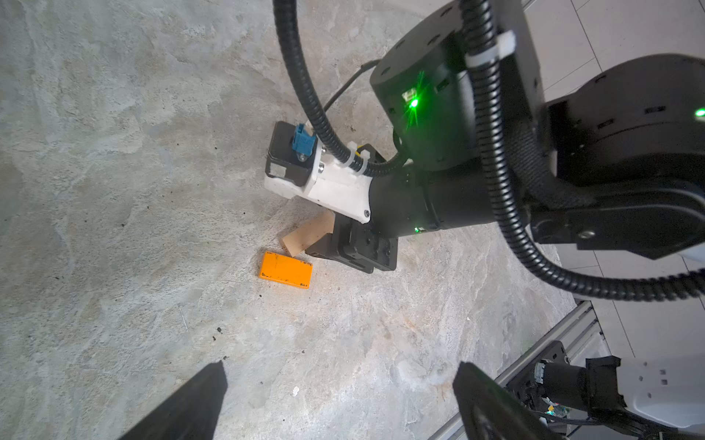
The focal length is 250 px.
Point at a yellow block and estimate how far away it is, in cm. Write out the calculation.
Pixel: (285, 269)
Edges: (261, 264), (310, 276)
Apparent span = √((310 - 261)² + (276 - 264)²) = 50 px
Real span ≈ 5.7 cm
Depth = focal length × real span / apparent span = 250 × 5.7 / 50 = 28.5 cm
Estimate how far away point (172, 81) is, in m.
0.286
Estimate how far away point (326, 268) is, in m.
0.321
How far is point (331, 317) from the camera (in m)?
0.308
